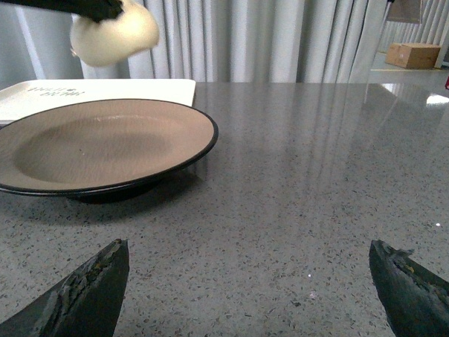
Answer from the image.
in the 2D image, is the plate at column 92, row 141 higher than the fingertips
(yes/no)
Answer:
yes
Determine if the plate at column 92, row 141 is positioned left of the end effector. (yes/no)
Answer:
yes
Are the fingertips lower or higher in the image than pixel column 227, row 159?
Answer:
lower
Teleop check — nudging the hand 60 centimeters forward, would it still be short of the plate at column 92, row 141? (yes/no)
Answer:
no
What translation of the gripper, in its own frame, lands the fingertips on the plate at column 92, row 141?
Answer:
left by 15.7 centimeters, down by 6.2 centimeters, forward by 24.7 centimeters
